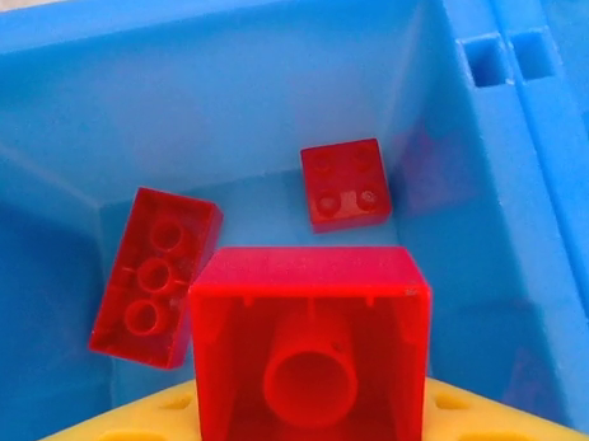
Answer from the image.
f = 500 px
> Depth estimate for the point at <62, 373>, please.
16.9 cm
> Which has more distance from the camera: the red brick at pixel <309, 337> or the point at <435, 56>?
The point at <435, 56>
> Which is closer to the camera if you compare the point at <506, 103> and the point at <249, 256>?
The point at <249, 256>
> how about the point at <274, 12>, is it farther than 20 cm from the camera
No
> Figure out whether the point at <82, 108> or the point at <547, 341> is nearer the camera.
The point at <547, 341>
